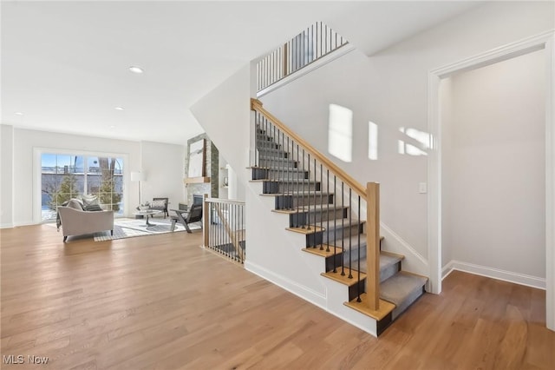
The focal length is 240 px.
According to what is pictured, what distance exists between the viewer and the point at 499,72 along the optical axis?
286 cm

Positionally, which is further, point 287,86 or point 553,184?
point 287,86

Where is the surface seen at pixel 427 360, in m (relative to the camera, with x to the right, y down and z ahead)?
(1.03, 1.20, 1.63)

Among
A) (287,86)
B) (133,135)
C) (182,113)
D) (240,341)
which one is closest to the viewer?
(240,341)

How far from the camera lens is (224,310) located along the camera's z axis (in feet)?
7.43

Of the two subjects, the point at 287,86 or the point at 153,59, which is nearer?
the point at 153,59

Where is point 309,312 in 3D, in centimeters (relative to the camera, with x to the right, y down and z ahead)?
(30, 120, 225)

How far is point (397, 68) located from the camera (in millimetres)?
2881

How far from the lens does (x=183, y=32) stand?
2.55 metres

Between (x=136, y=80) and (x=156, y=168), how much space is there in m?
5.98

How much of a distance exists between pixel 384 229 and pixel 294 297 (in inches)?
55.7

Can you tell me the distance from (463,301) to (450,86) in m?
2.62

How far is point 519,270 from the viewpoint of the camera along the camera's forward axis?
2.74 m

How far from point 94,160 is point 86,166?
0.30 m

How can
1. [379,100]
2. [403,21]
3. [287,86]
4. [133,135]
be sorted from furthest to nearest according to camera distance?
1. [133,135]
2. [287,86]
3. [379,100]
4. [403,21]

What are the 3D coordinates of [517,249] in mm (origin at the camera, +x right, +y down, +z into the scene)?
(2782, 750, 2760)

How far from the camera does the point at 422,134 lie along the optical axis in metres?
2.62

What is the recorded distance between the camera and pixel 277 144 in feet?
14.9

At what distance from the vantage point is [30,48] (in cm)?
279

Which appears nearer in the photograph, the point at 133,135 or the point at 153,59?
the point at 153,59

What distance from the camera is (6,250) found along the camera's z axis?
414 cm

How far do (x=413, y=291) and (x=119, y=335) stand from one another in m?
2.62

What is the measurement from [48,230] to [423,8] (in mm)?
8513
